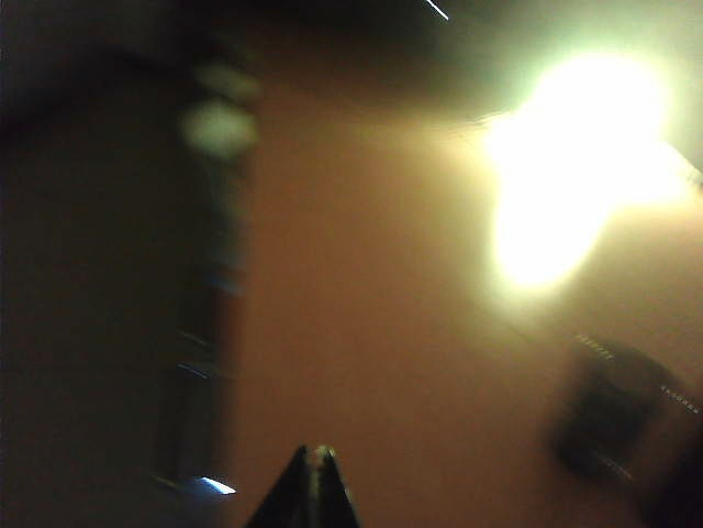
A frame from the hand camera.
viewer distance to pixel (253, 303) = 0.59 m
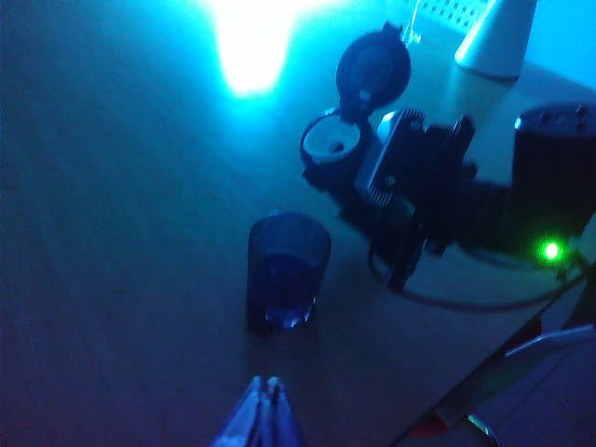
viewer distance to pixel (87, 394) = 0.36 m
